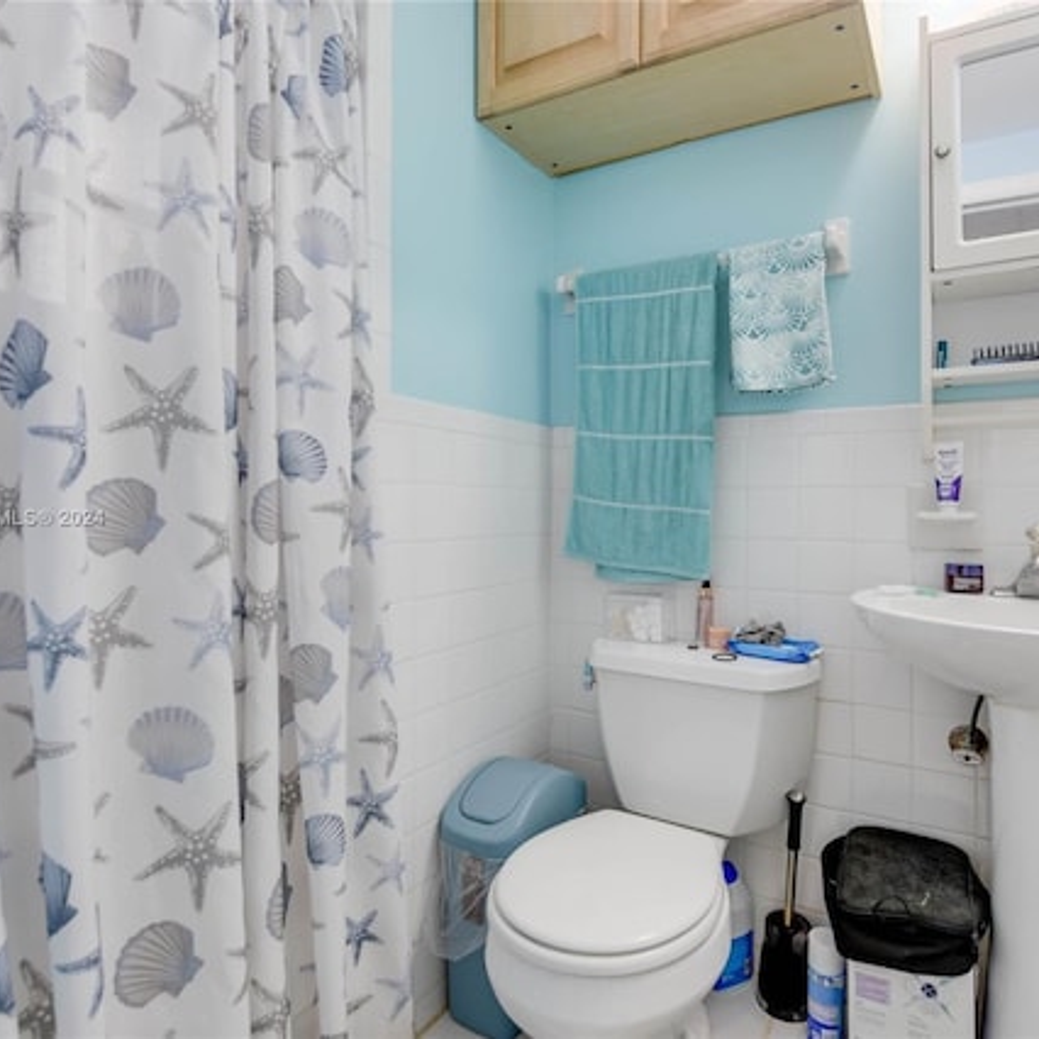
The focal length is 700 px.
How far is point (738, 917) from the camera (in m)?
1.54
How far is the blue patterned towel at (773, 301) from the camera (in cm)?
154.6
